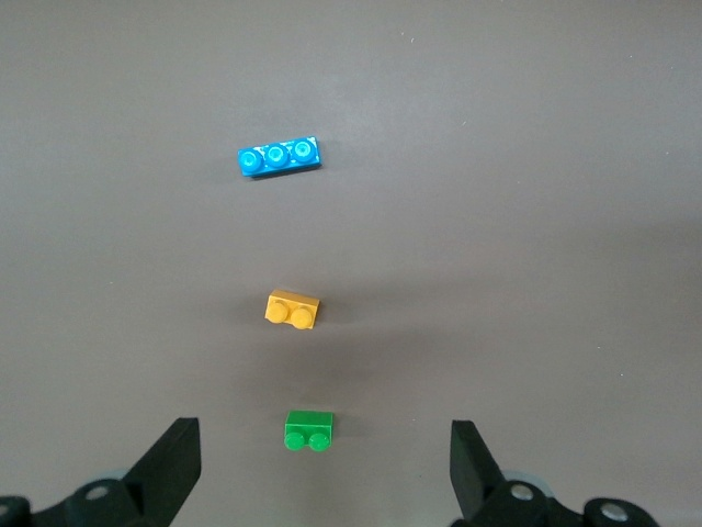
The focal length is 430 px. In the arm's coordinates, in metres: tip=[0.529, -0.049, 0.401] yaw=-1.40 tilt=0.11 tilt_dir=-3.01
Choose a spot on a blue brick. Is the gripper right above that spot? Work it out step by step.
Blue brick: pixel (296, 154)
Spot straight below the gripper: (347, 253)
Gap right in the picture ≈ -0.055 m
Gap up in the picture ≈ 0.126 m
Picture right, in the arm's axes = (cos(yaw), sin(yaw)) = (cos(-1.40), sin(-1.40)) = (0.170, -0.985)
Picture up, in the arm's axes = (-sin(yaw), cos(yaw)) = (0.985, 0.170)
Move = gap right × picture right + gap up × picture up = -0.055 × (0.170, -0.985) + 0.126 × (0.985, 0.170) = (0.115, 0.076) m
New position = tip + move = (0.529, -0.049) + (0.115, 0.076) = (0.644, 0.027) m
Distance to move = √(0.115² + 0.076²) = 0.138 m
Lined up (within 0.02 m)? 0.138 ≥ 0.02, so no
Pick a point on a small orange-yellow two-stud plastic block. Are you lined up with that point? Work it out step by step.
Small orange-yellow two-stud plastic block: pixel (296, 310)
Spot straight below the gripper: (347, 253)
Gap right in the picture ≈ -0.064 m
Gap up in the picture ≈ -0.062 m
Picture right, in the arm's axes = (cos(yaw), sin(yaw)) = (cos(-1.40), sin(-1.40)) = (0.170, -0.985)
Picture up, in the arm's axes = (-sin(yaw), cos(yaw)) = (0.985, 0.170)
Move = gap right × picture right + gap up × picture up = -0.064 × (0.170, -0.985) + (-0.062) × (0.985, 0.170) = (-0.072, 0.052) m
New position = tip + move = (0.529, -0.049) + (-0.072, 0.052) = (0.457, 0.003) m
Distance to move = √((-0.072)² + 0.052²) = 0.089 m
Lined up (within 0.02 m)? 0.089 ≥ 0.02, so no
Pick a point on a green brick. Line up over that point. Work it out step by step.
Green brick: pixel (308, 428)
Spot straight below the gripper: (347, 253)
Gap right in the picture ≈ -0.058 m
Gap up in the picture ≈ -0.230 m
Picture right, in the arm's axes = (cos(yaw), sin(yaw)) = (cos(-1.40), sin(-1.40)) = (0.170, -0.985)
Picture up, in the arm's axes = (-sin(yaw), cos(yaw)) = (0.985, 0.170)
Move = gap right × picture right + gap up × picture up = -0.058 × (0.170, -0.985) + (-0.230) × (0.985, 0.170) = (-0.236, 0.018) m
New position = tip + move = (0.529, -0.049) + (-0.236, 0.018) = (0.293, -0.031) m
Distance to move = √((-0.236)² + 0.018²) = 0.237 m
Lined up before the move (within 0.02 m)? 0.237 ≥ 0.02, so no
